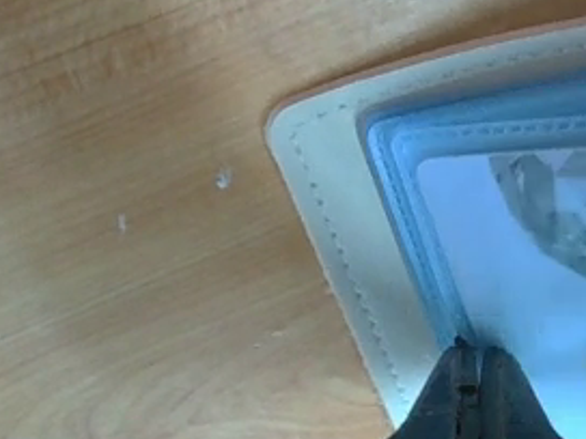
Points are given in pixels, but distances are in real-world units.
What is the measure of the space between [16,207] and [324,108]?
41mm

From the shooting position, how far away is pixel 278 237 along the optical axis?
0.138 metres

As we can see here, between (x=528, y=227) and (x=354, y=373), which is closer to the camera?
(x=528, y=227)

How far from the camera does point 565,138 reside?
119mm

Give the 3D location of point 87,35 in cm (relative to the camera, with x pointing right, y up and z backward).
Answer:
(-2.4, 2.2, -12.0)

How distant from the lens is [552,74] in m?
0.120

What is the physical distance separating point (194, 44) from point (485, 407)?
0.058m

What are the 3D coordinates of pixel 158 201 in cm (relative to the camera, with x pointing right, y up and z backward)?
(-1.7, 0.2, -13.2)

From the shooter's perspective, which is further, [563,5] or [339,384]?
[339,384]

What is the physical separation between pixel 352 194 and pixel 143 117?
1.19 inches

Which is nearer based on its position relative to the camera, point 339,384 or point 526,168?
point 526,168

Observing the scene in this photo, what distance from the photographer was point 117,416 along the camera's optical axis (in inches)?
5.81

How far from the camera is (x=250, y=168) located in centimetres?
13.2

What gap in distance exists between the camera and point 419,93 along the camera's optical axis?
0.128 m

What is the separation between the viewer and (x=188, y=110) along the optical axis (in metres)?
0.127

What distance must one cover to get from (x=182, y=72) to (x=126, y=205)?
2.0 centimetres

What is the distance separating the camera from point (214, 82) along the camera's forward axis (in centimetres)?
12.6

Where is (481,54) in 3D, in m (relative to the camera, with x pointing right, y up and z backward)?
(0.026, 0.023, -0.128)

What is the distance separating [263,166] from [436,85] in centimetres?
2.6

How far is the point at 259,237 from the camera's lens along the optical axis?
13.8 cm

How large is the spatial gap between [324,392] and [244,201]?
0.038 meters
